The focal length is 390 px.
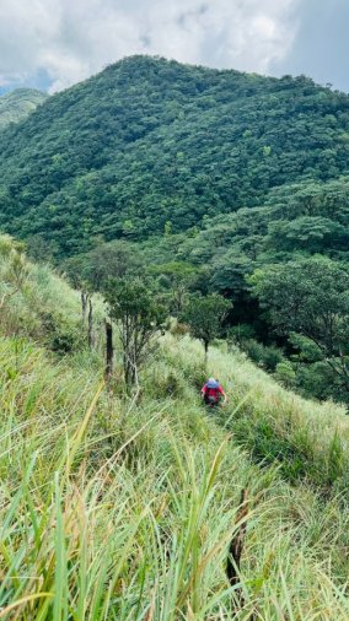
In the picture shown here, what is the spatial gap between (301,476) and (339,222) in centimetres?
3976

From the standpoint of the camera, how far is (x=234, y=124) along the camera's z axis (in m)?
69.7

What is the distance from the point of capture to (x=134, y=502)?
1664mm

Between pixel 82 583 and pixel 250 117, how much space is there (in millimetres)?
78067

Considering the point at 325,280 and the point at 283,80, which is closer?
the point at 325,280

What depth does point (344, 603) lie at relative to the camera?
52.8 inches

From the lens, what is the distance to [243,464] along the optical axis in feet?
12.3

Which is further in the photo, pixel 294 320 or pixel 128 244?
pixel 128 244

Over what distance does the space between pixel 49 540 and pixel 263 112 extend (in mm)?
79134

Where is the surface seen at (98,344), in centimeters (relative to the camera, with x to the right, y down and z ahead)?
(-136, 60, 705)

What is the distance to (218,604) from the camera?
1.40 m

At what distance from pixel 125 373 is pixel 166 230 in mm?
47069

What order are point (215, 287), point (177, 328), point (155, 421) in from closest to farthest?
point (155, 421) < point (177, 328) < point (215, 287)

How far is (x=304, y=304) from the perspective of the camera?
229 inches

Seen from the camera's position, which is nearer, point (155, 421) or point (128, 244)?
point (155, 421)

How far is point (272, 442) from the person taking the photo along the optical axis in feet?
18.1

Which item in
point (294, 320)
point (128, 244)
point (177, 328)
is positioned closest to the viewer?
point (294, 320)

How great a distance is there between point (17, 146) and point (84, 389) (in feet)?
272

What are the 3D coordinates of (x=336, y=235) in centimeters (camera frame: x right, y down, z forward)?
(1591, -749, 3826)

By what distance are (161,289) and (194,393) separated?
24.1m

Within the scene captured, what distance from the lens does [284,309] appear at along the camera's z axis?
6036 mm

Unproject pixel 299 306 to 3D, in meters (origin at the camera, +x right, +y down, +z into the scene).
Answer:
(1.90, -0.07, 5.96)

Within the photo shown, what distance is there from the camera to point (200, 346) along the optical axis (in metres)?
12.8
